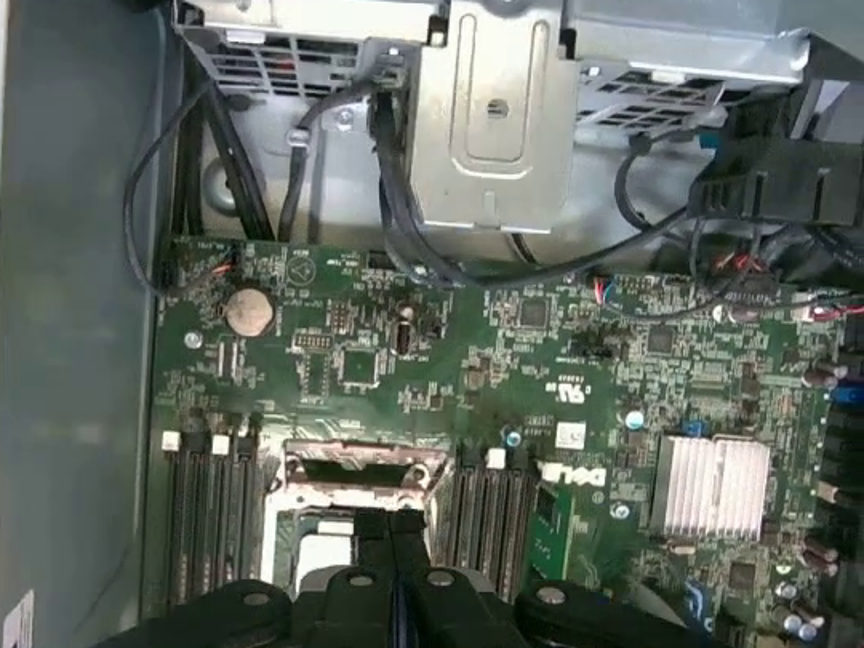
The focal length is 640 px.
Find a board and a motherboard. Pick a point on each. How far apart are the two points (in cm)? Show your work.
Board: pixel (540, 365), depth ~ 28.1 cm
Motherboard: pixel (636, 456), depth ~ 28.4 cm
Offset in the image plane ~ 6.1 cm
Depth offset = 28.4 - 28.1 = 0.3 cm
Straight-line distance = sqrt(offset in the image plane**2 + depth offset**2) = sqrt(6.1**2 + 0.3**2) = 6.1 cm
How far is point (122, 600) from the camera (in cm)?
26.2
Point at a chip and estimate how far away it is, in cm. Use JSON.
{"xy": [661, 333], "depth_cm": 28.1}
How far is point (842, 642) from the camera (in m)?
0.279
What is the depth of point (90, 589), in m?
0.224
